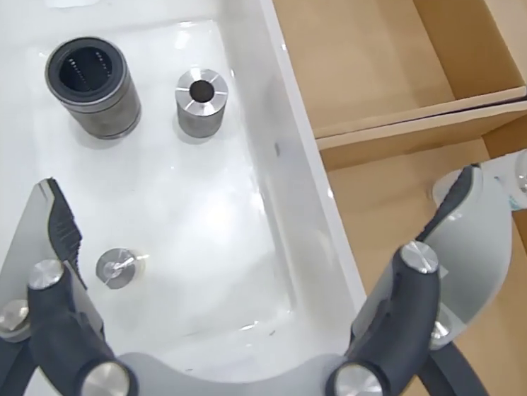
| 3D dist the box seen at (439, 47) to the metal bushing seen at (87, 76) | 334 millimeters |
| the metal bushing seen at (87, 76) max extent | 77 millimeters |
| width (the metal bushing seen at (87, 76)) | 49 millimeters |
| farther one between the box seen at (439, 47) and the metal bushing seen at (87, 76) | the box |
